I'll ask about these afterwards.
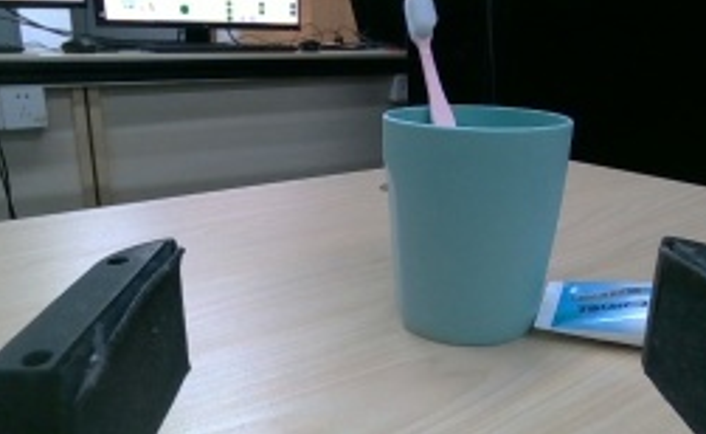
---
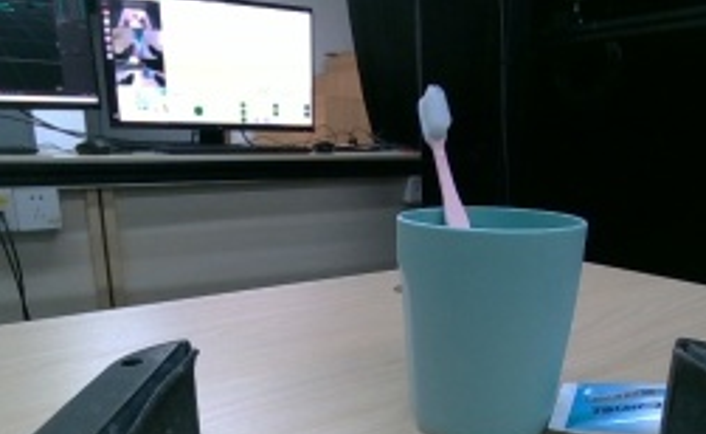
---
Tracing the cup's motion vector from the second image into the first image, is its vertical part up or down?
up

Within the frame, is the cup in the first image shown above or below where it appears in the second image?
above

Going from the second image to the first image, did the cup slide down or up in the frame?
up

